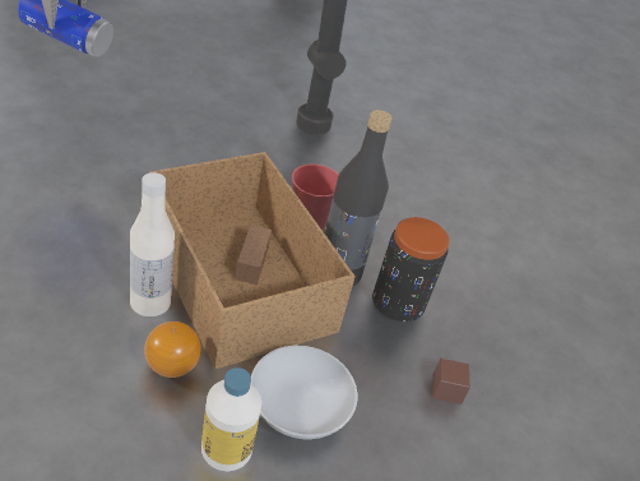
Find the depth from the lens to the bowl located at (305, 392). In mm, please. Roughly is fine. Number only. 992
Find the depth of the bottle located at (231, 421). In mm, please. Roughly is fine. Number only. 822
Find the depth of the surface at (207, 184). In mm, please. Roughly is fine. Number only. 1166
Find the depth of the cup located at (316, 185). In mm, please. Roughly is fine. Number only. 1242
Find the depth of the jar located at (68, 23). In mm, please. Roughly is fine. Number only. 1091
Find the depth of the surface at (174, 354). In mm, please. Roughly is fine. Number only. 930
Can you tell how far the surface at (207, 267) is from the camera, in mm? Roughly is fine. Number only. 1133
